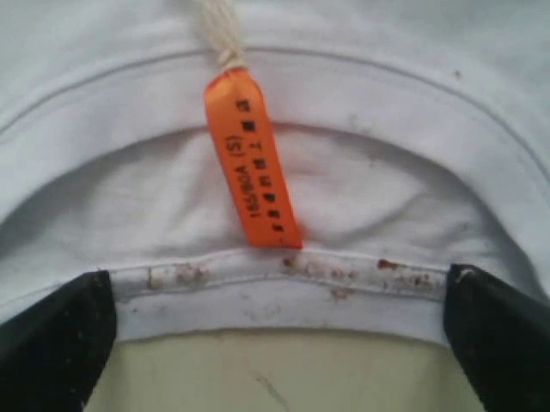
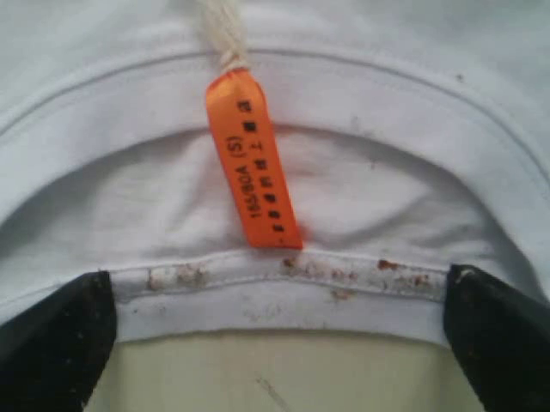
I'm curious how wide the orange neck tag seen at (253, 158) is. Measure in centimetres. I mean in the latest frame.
1.2 cm.
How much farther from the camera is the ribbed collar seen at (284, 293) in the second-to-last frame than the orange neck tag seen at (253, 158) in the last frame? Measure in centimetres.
2.7 cm.
